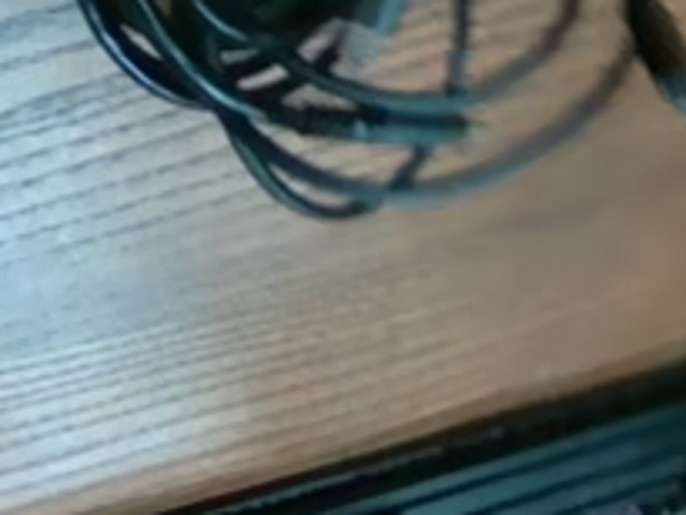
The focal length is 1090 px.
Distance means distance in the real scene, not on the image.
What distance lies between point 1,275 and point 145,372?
0.06 m

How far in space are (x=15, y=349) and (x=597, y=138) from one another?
0.584 feet

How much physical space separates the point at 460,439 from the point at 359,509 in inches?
1.82

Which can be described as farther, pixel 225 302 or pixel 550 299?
pixel 550 299

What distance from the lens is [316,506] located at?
368mm

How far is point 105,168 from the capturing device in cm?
27.0

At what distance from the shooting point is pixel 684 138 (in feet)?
1.11

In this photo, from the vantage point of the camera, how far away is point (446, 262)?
0.34 metres

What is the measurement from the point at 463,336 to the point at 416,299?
0.03m

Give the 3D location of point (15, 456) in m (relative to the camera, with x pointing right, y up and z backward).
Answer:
(-0.095, -0.058, -0.322)

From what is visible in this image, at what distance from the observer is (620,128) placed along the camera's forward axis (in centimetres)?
32.7

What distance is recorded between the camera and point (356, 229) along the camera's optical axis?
1.026ft

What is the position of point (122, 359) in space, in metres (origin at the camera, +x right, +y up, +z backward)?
(-0.063, -0.029, -0.313)

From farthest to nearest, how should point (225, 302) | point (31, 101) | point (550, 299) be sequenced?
point (550, 299), point (225, 302), point (31, 101)

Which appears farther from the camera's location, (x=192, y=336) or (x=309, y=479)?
(x=309, y=479)

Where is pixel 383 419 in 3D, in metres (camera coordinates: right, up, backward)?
(0.014, -0.055, -0.375)

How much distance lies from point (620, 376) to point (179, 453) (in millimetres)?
171

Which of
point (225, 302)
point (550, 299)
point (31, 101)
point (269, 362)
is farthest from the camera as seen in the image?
point (550, 299)

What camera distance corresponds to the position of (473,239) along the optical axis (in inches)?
13.16

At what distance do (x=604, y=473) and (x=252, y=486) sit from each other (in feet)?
0.45

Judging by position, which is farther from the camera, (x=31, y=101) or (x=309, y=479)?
(x=309, y=479)

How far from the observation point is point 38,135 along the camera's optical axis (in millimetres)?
257

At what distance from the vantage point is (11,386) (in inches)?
11.99
